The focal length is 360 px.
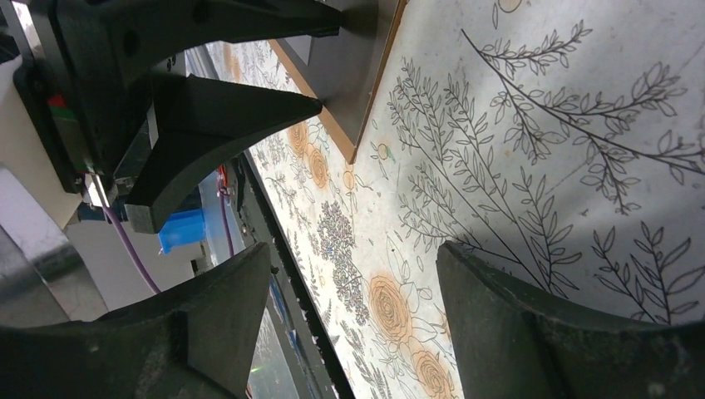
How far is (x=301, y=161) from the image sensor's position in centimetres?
27.5

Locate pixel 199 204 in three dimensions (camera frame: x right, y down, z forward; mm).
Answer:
(-404, 3, 924)

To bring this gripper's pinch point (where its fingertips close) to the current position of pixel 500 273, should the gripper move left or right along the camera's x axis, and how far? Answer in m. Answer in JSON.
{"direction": "right", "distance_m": 0.043}

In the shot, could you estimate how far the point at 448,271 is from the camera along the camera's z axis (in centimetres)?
13.2

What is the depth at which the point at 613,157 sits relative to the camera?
3.57 inches

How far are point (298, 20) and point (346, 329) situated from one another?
0.660ft

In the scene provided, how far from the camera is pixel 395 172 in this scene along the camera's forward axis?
173 mm

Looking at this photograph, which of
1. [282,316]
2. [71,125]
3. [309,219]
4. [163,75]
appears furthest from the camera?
[282,316]

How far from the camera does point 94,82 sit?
4.21 inches

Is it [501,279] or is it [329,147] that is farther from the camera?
[329,147]

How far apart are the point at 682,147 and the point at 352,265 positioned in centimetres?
17.8

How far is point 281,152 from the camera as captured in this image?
0.313 metres

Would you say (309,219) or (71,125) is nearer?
(71,125)

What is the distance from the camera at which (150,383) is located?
63 millimetres

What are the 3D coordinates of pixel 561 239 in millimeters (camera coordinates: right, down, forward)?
(61, 11, 107)

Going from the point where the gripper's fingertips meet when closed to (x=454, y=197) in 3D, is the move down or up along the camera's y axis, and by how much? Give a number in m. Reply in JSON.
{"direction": "up", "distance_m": 0.021}

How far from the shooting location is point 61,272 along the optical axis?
0.290 feet

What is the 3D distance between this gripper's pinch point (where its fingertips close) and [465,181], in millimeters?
52

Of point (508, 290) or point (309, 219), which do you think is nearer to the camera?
point (508, 290)

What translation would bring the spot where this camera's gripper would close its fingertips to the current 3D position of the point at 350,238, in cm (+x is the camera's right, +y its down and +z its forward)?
(-0.3, 0.4, 7.9)

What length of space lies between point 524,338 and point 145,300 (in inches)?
3.42

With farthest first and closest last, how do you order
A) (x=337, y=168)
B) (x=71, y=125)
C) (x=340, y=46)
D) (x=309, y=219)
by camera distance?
(x=309, y=219), (x=337, y=168), (x=340, y=46), (x=71, y=125)

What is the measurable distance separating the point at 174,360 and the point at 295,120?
15.0cm

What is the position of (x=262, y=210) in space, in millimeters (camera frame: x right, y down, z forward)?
(-106, 8, 406)

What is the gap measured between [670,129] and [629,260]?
3.4 cm

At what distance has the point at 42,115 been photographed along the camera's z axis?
0.365 feet

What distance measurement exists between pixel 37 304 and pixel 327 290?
20.3 centimetres
